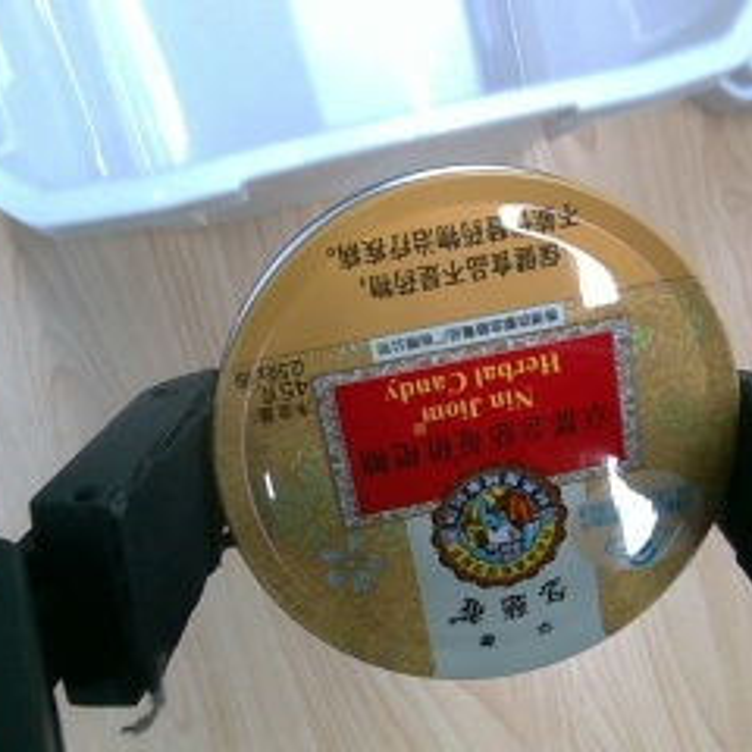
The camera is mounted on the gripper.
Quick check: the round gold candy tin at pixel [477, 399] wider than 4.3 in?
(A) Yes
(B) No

(B) No

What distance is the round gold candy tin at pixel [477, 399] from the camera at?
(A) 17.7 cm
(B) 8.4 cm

(B) 8.4 cm

